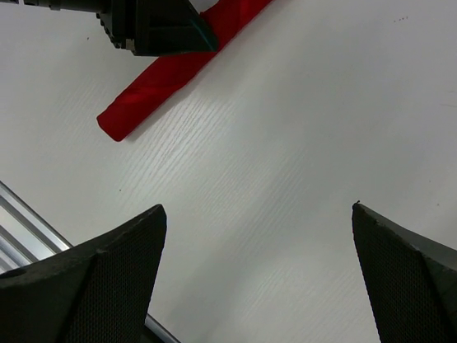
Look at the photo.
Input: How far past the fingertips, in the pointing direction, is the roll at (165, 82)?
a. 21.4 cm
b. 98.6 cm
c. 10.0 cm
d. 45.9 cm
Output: a
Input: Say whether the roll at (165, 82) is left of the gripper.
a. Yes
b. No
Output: a
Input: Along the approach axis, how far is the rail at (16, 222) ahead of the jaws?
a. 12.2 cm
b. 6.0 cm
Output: a
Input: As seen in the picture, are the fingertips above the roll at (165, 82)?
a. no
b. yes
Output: a
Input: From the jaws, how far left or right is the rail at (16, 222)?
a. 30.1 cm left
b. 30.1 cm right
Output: a
